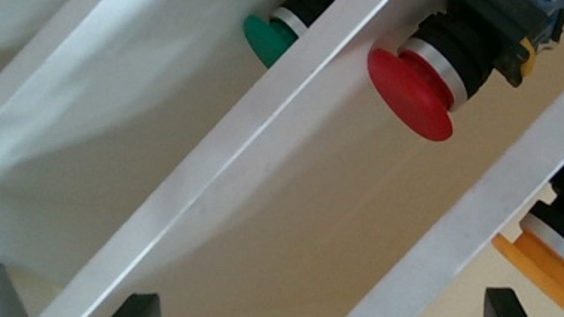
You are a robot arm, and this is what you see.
**If you faced the camera, which of your ears, right or left, would be nearer to the red button near column 411, row 91?**
left

**Calling sorted(objects, key=lambda o: o.y) on pixel coordinates with y pointing down, which is first, the orange-yellow-capped button near column 536, row 261 or the red button near column 411, row 91?**
the red button

**If the aim is to nudge the red button near column 411, row 91 so it ends up nearer the orange-yellow-capped button near column 536, row 261, should the gripper contact the red button near column 411, row 91 on its right or left side from the camera's perspective?**
left

